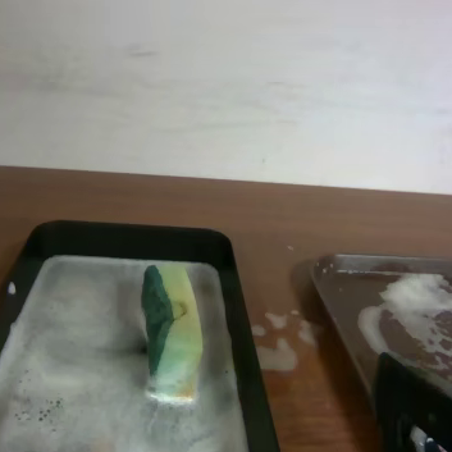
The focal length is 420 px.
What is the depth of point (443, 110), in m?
0.576
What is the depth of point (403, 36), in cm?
53.0
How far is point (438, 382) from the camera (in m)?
0.076
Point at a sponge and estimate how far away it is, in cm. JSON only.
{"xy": [168, 301], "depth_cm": 30.6}
